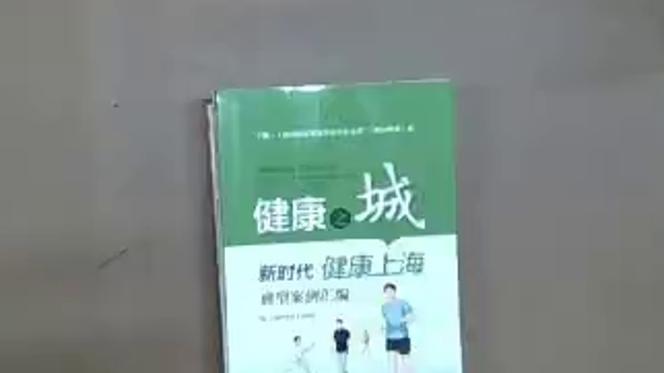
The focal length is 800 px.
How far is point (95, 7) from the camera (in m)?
0.607
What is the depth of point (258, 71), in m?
0.615
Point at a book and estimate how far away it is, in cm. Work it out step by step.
Location: (335, 176)
Opposite edges: (218, 253), (457, 243)
Size in the image = sqrt((457 - 218)^2 + (253 - 243)^2) = 239 px
Physical size: about 17.5 cm
Depth = focal length * physical size / size in the image = 800 * 17.5 / 239 = 58.6 cm
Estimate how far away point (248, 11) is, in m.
0.614
